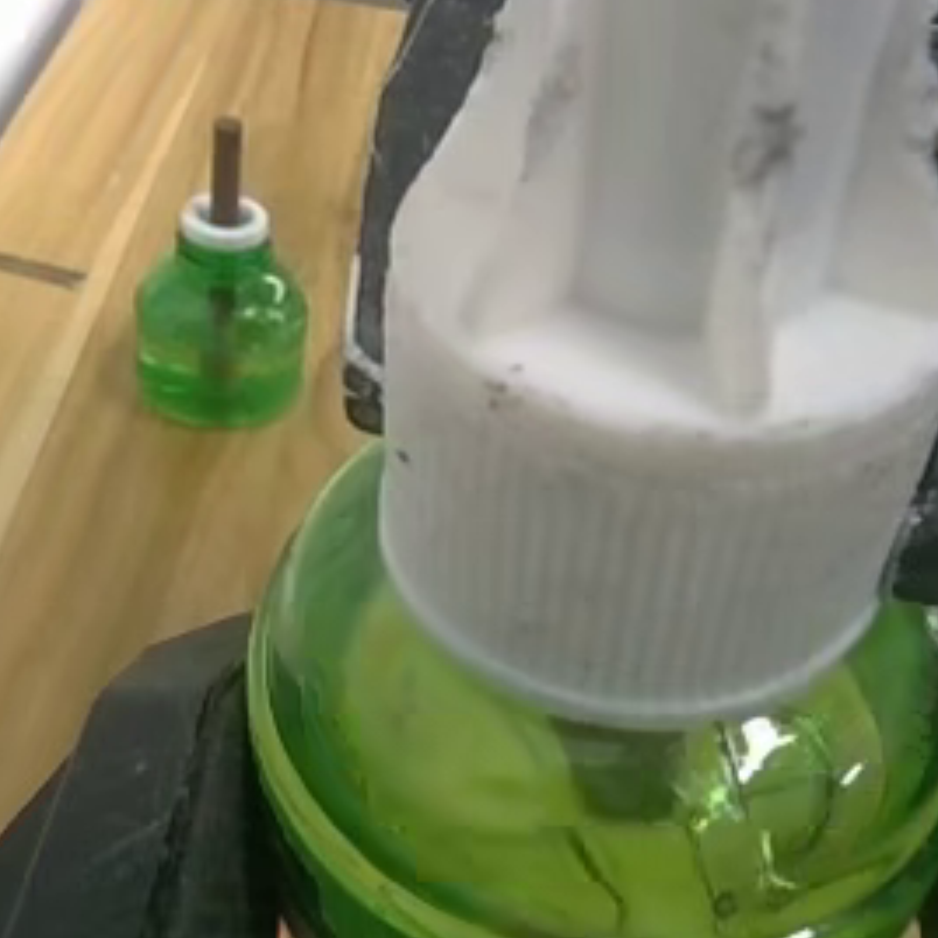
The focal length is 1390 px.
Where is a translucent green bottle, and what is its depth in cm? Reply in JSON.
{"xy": [586, 932], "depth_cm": 6.7}
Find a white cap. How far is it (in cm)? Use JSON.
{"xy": [677, 292], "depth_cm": 5.5}
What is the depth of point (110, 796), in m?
0.069
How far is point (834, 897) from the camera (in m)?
0.071
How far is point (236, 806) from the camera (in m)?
0.075
